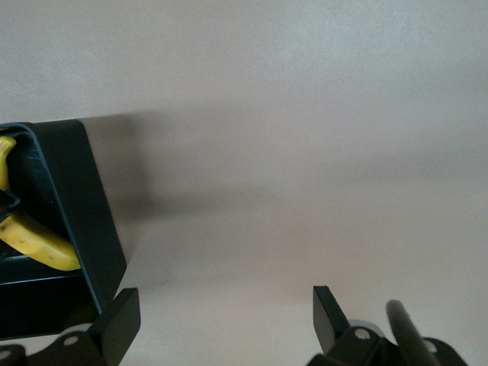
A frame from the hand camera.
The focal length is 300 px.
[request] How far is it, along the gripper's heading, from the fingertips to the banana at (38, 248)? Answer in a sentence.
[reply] The approach depth from the fingertips to the banana at (38, 248) is about 0.203m.
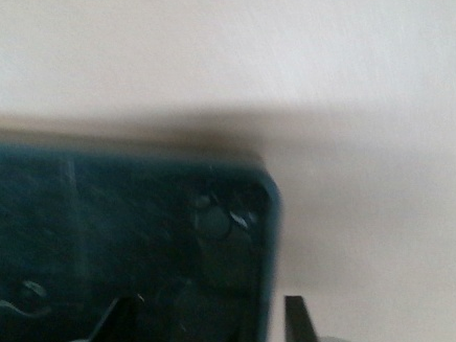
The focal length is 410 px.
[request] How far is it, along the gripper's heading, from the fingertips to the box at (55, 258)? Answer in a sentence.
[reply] The approach depth from the fingertips to the box at (55, 258) is about 0.088m.
